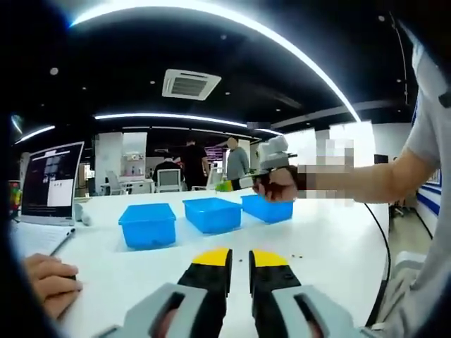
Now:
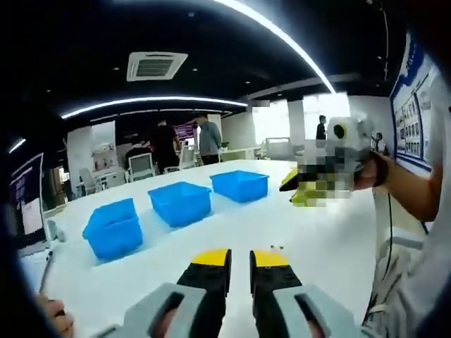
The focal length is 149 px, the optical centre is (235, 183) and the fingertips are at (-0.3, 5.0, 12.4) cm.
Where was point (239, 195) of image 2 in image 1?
[267, 216]
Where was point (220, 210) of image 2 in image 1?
[248, 226]
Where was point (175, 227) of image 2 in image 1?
[206, 233]
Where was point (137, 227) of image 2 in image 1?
[171, 226]
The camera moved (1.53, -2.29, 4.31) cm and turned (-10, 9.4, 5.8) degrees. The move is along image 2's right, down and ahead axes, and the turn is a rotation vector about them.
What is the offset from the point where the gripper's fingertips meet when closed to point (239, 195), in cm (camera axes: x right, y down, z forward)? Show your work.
Same point in image 1: (267, 216)
Lens distortion: small
With the camera's turn undone = (267, 216) rotated by (10, -9.4, -5.8) degrees = (243, 187)
Shift in y = 187 − 195 = -8 px, too small to triangulate
Estimated depth ≈ 37.8 cm
Right of the camera = (x − centre x) × depth / focal length = (239 − 235) × 37.8 / 149 = 1.0 cm
Down from the camera = (y − centre y) × depth / focal length = (195 − 183) × 37.8 / 149 = 3.0 cm
From the fingertips = (right, down, depth) − fingertips = (1.0, 3.0, 37.8) − (-0.3, 5.0, 12.4) = (1.3, -2.0, 25.4) cm
Between the fingers? no
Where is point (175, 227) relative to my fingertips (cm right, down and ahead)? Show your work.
Same point in image 1: (206, 233)
Lens distortion: small
With the camera's turn undone = (206, 233) rotated by (10, -9.4, -5.8) degrees = (185, 211)
Shift in y = 211 − 227 = -16 px
Pixels from centre = 211 − 183 = 28 px
Depth = (focal length × move down − pixels from centre × move ahead) / shift = (149 × (-2.29) − 28 × 4.31) / (-16) = (-341.21 − 120.68) / (-16) = -461.89 / (-16) = 28.9 cm
Right of the camera ≈ -12.9 cm
Down from the camera ≈ 9.4 cm
From the fingertips = (right, down, depth) − fingertips = (-12.9, 9.4, 28.9) − (-0.3, 5.0, 12.4) = (-12.6, 4.4, 16.5) cm
Between the fingers? no
